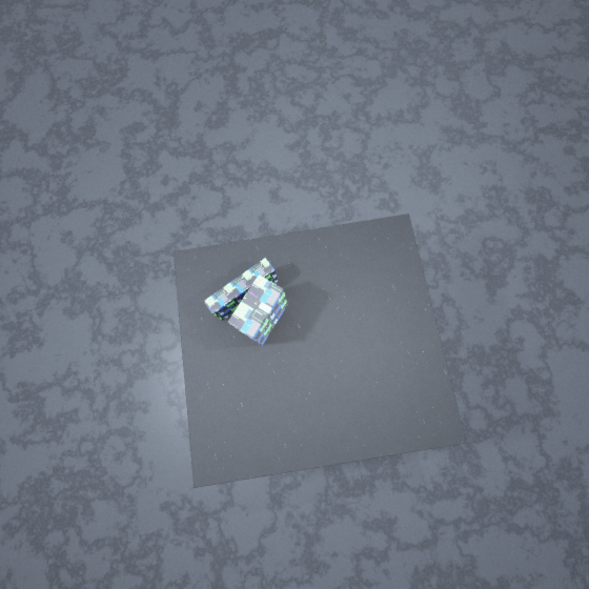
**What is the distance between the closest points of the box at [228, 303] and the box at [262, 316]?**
0.010 m

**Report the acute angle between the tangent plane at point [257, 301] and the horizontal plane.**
0°

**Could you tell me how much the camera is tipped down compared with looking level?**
77°

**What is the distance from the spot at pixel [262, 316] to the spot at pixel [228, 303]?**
0.136 m

